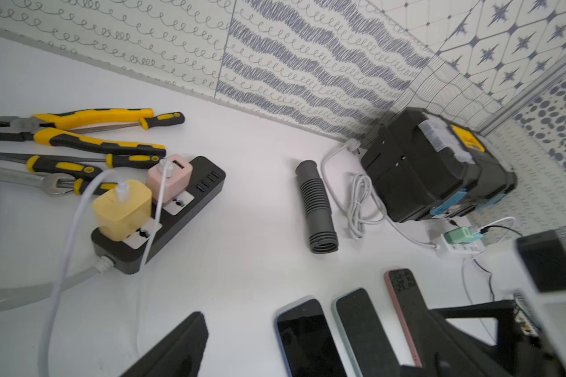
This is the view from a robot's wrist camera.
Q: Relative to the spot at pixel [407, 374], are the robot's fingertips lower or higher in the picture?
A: Higher.
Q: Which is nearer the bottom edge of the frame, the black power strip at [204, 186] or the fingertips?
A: The fingertips.
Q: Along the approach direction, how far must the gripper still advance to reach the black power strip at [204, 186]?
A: 20.3 cm.
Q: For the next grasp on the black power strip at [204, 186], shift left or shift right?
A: Left.
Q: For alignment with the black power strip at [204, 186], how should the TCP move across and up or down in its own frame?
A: 14.0 cm to the left, 3.3 cm down.
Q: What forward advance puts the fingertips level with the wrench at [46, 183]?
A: 14.6 cm.
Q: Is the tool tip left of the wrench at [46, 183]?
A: No.
